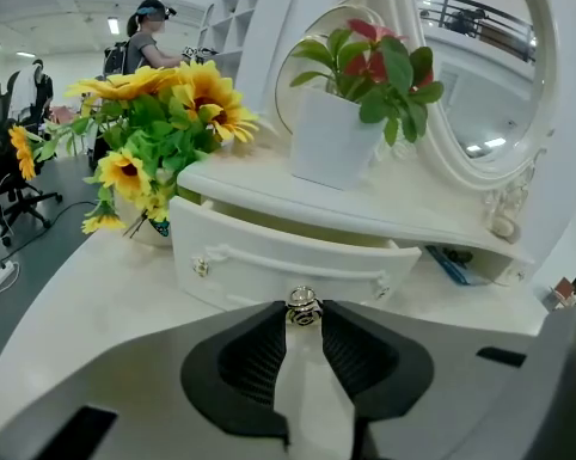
For this image, determine the depth of the spot at pixel (207, 263). -> 11.8 cm
Along the viewing direction, how far away is the spot at pixel (204, 201)? -> 11.6 cm
Report the depth value at the drawer located at (292, 265). -> 10.8 cm
